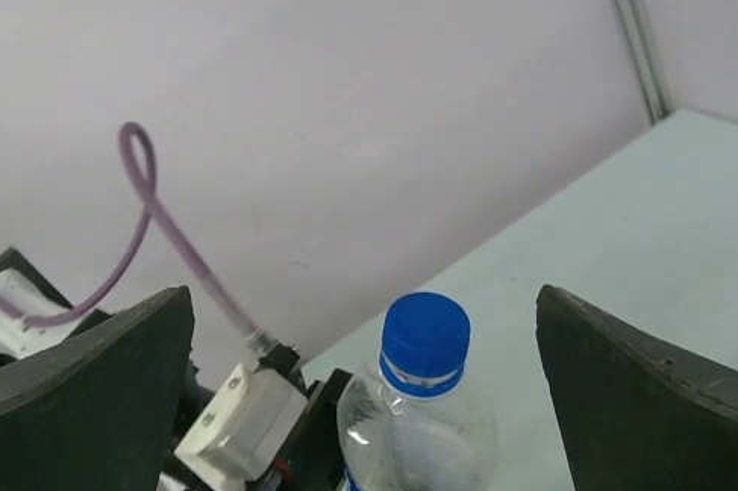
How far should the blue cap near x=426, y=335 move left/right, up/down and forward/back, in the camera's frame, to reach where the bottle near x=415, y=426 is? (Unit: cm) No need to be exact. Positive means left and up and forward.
0, -4, 3
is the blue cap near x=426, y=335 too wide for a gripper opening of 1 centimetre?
Yep.
